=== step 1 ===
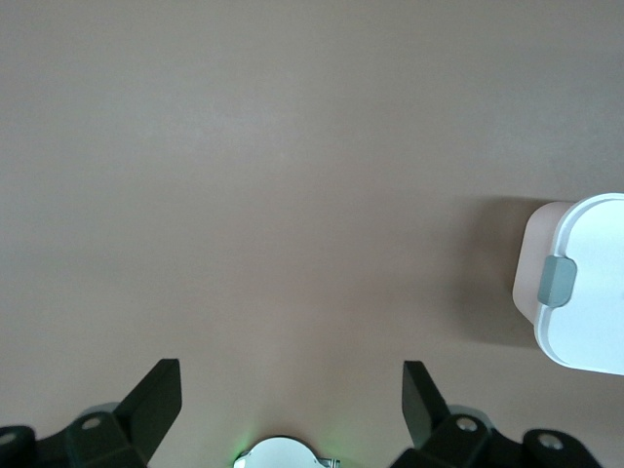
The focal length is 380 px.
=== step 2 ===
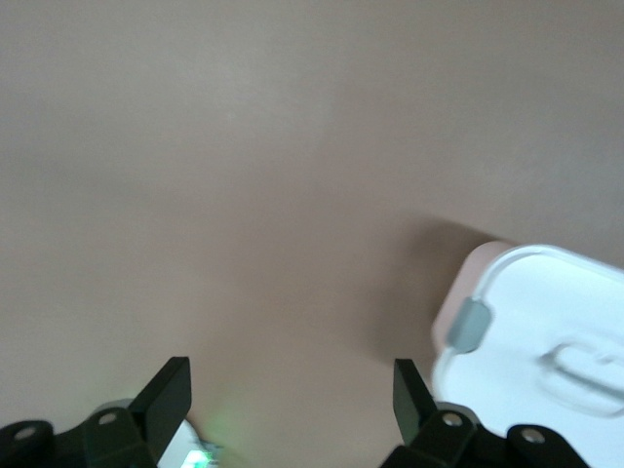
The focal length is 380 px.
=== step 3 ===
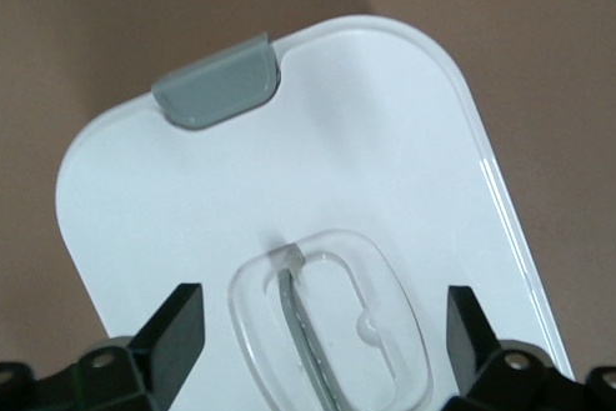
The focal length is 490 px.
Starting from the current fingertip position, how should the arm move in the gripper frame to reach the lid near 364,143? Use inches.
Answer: 0.6 inches right, 2.0 inches up, 3.7 inches forward.
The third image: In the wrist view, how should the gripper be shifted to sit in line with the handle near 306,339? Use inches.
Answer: 0.7 inches left, 2.4 inches down.
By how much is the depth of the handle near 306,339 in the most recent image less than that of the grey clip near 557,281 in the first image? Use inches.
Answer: 8.2 inches.
